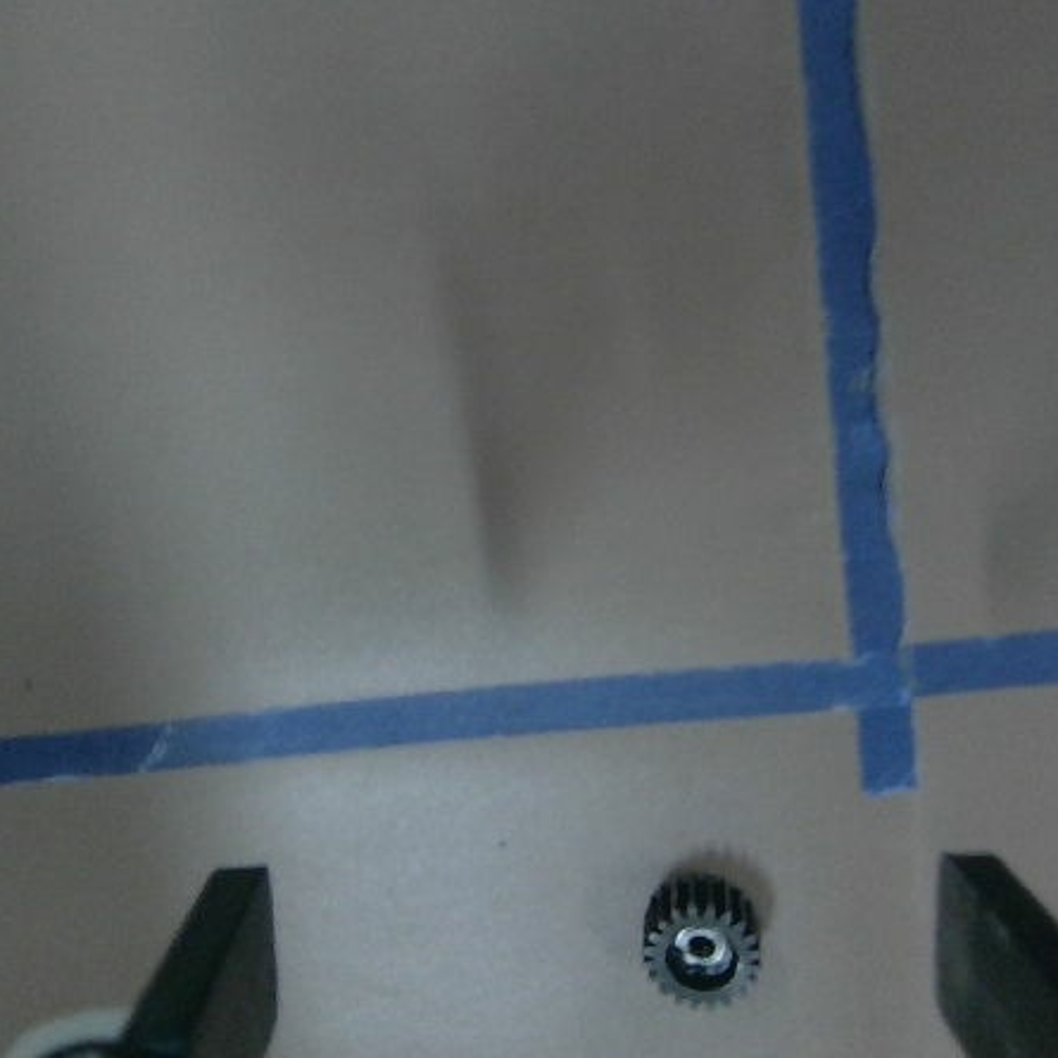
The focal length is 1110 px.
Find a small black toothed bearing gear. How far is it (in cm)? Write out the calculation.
Position in the image: (697, 926)
Endpoints: (702, 873), (702, 1004)
Span in pixels = 1004 - 873 = 131 px
Real span: about 2.6 cm
Depth = focal length * real span / span in pixels = 1110 * 2.6 / 131 = 22.0 cm
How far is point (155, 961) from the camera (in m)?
0.23
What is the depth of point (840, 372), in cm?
18.9
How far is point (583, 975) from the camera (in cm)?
21.8
